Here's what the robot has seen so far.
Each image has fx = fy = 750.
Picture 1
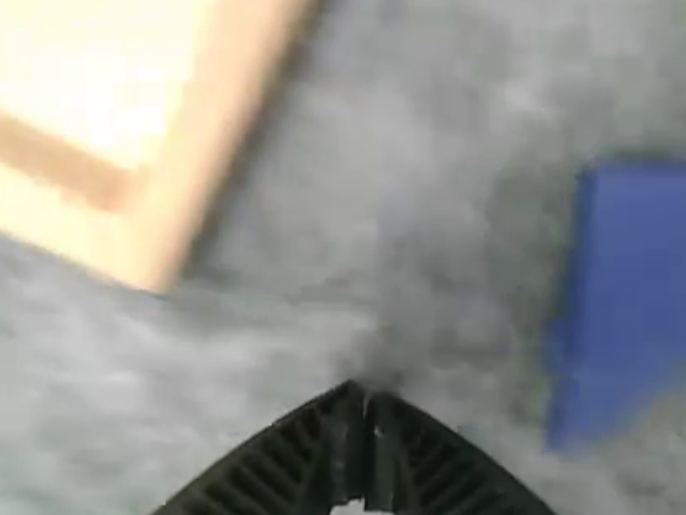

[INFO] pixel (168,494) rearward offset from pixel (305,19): 1.1 in
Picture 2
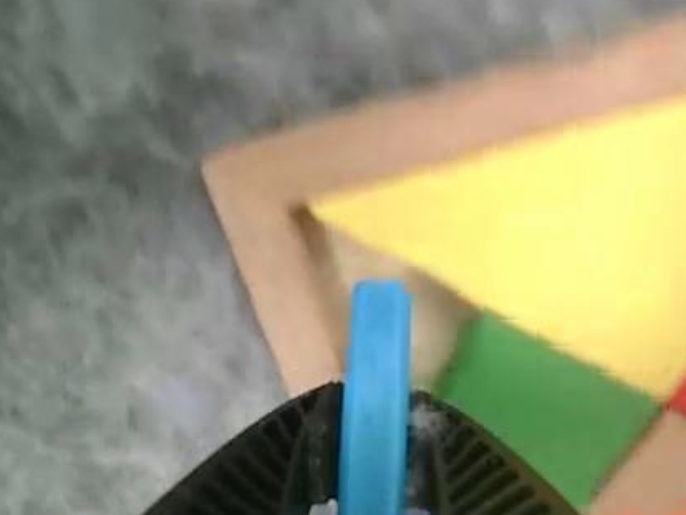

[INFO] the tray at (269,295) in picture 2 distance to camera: 5.2 in
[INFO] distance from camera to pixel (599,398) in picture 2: 5.3 in
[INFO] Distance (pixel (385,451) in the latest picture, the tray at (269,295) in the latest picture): 1.4 in
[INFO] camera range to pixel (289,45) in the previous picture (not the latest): 4.2 in
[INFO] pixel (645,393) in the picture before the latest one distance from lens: 4.6 in
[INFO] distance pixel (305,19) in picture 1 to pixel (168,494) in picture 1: 3.3 in
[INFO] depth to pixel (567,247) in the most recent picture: 4.9 in
